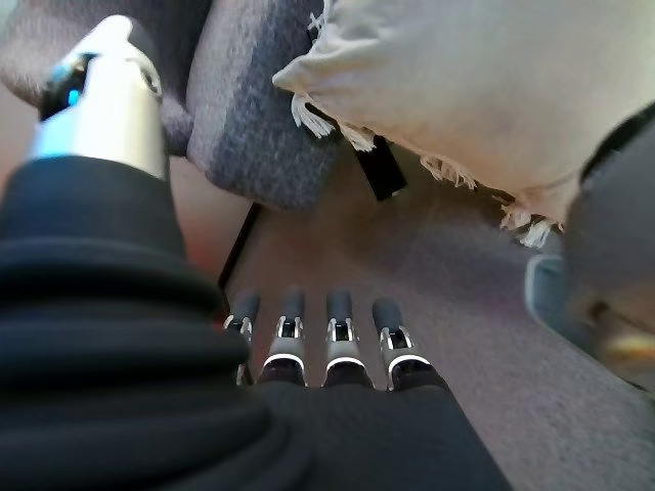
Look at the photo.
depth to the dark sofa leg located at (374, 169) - 0.62m
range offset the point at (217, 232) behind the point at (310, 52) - 0.89m
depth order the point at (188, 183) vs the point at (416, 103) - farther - the point at (188, 183)
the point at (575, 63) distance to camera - 0.27m
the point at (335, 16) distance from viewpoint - 0.29m
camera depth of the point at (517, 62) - 0.27m
